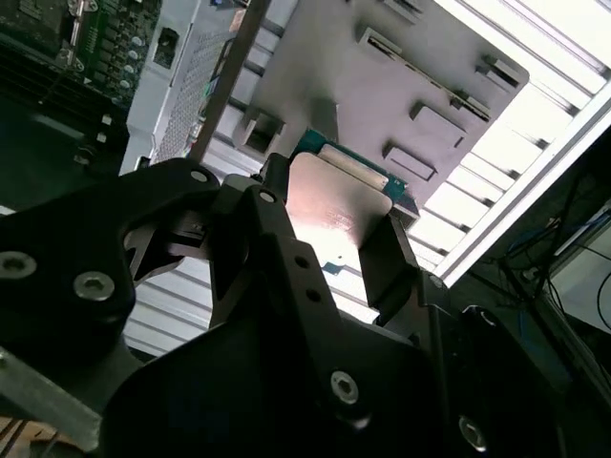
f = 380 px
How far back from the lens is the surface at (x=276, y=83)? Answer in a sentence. From the lens, the surface at (x=276, y=83) is about 36.3 centimeters away.
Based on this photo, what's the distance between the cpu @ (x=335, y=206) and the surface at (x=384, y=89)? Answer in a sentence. The estimated distance from the surface at (x=384, y=89) to the cpu @ (x=335, y=206) is 25.7 centimeters.
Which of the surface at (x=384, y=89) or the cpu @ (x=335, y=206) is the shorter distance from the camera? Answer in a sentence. Depth-wise, of the surface at (x=384, y=89) and the cpu @ (x=335, y=206), the nearer is the cpu @ (x=335, y=206).
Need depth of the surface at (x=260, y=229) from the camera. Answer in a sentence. The camera sees the surface at (x=260, y=229) at a depth of 9.4 centimeters.
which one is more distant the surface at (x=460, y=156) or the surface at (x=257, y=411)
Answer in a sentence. Seen from the camera, of the surface at (x=460, y=156) and the surface at (x=257, y=411) the further one is the surface at (x=460, y=156).
